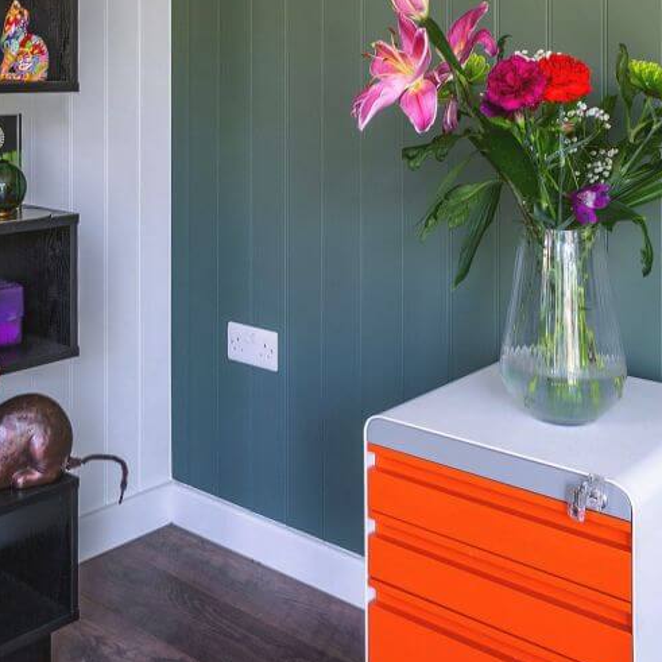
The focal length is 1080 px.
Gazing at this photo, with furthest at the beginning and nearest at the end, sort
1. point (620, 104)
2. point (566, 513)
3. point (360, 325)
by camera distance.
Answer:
point (360, 325) > point (620, 104) > point (566, 513)

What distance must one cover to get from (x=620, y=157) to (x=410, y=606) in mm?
798

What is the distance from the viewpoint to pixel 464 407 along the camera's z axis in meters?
1.86

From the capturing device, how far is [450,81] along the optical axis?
5.81ft

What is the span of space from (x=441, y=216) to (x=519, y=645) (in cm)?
67

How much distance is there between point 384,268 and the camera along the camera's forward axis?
7.97 feet

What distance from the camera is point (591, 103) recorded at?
205 centimetres

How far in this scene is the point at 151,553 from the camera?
9.23 feet

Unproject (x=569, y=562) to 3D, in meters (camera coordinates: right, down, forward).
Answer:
(0.34, 0.33, 1.62)

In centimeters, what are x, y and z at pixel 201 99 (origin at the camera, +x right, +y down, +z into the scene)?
(-33, -60, 272)

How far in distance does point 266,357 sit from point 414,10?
1178 mm

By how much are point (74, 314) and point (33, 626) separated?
0.62 m

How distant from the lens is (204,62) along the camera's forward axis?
269 cm

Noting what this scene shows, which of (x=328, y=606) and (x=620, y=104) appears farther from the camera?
(x=328, y=606)

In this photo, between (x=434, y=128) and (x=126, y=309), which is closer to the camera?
(x=434, y=128)

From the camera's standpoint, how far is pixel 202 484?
291cm

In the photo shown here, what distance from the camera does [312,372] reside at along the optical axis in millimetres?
2609

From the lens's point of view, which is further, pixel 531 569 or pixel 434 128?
pixel 434 128

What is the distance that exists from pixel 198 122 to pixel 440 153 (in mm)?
1039

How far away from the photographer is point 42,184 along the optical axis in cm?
250

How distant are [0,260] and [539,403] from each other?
1195 mm

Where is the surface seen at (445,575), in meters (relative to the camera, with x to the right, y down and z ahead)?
(0.17, 0.37, 1.75)

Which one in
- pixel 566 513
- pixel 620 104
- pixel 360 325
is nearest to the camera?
pixel 566 513
